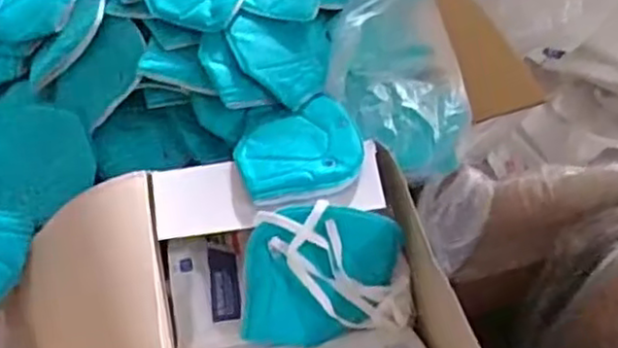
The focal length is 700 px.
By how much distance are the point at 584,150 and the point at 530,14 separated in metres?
0.228

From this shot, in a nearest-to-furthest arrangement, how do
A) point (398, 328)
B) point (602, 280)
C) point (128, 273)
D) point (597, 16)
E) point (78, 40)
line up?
point (128, 273) → point (398, 328) → point (602, 280) → point (78, 40) → point (597, 16)

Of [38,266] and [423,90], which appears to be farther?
[423,90]

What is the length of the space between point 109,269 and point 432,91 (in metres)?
0.333

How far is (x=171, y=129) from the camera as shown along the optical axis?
63.5cm

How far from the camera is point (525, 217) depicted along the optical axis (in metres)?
0.643

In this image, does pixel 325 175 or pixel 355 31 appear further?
pixel 355 31

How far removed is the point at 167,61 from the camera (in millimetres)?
614

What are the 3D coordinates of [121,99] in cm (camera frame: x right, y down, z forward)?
(-16.7, -6.6, 62.1)

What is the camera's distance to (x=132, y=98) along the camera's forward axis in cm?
62.6

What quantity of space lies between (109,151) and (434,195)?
0.294 metres

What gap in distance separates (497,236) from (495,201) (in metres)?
0.034

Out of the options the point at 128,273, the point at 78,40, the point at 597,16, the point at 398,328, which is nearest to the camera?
the point at 128,273

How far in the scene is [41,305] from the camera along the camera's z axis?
566mm

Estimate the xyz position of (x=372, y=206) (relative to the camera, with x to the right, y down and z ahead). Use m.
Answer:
(0.050, 0.025, 0.549)

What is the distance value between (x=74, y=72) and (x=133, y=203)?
208 mm

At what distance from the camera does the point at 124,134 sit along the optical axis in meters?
0.632

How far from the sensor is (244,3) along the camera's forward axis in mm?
649

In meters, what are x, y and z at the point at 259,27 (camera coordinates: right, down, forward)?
(-0.045, -0.134, 0.638)

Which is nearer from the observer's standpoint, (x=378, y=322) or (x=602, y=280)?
(x=378, y=322)

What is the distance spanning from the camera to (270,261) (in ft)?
1.720

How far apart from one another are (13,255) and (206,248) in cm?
16.2

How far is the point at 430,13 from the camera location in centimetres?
73.9
